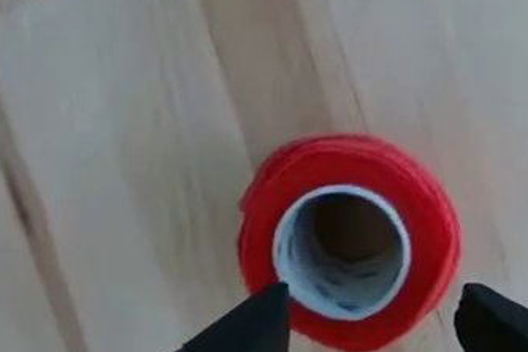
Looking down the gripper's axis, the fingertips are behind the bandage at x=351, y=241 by 5.6 cm.
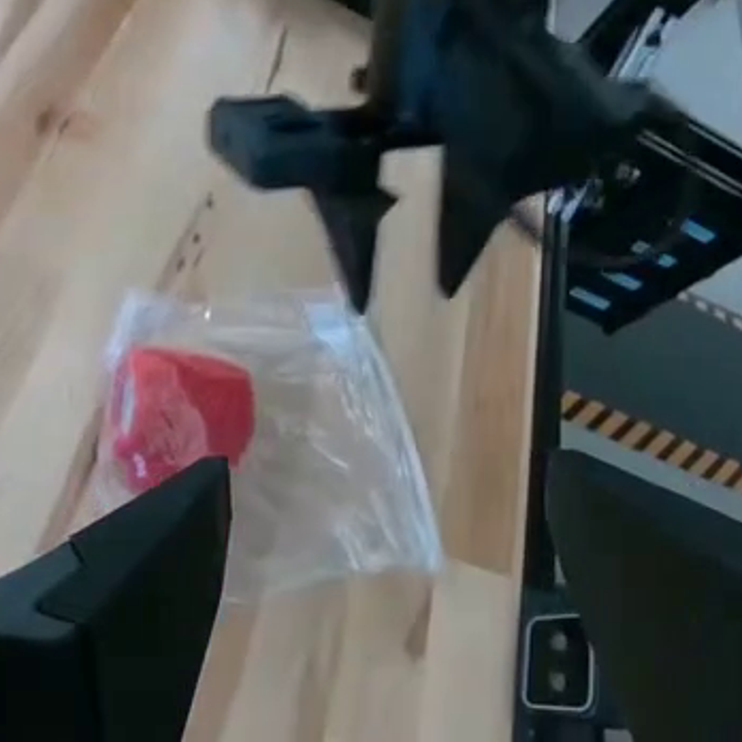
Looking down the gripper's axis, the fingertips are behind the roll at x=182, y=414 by 19.1 cm.
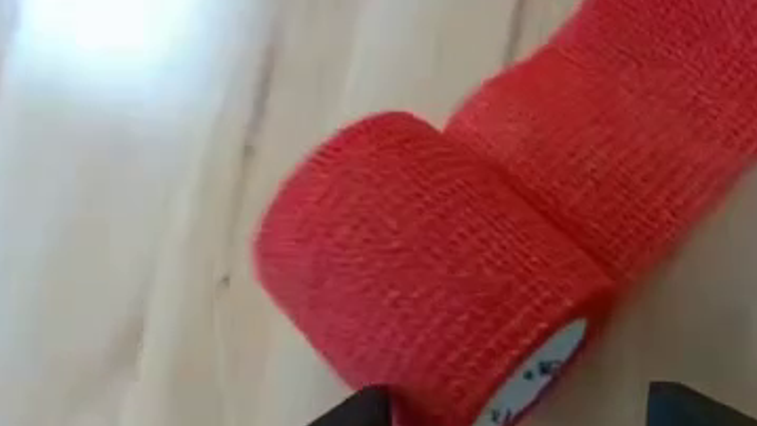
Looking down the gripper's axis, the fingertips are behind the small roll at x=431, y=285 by 0.8 cm.
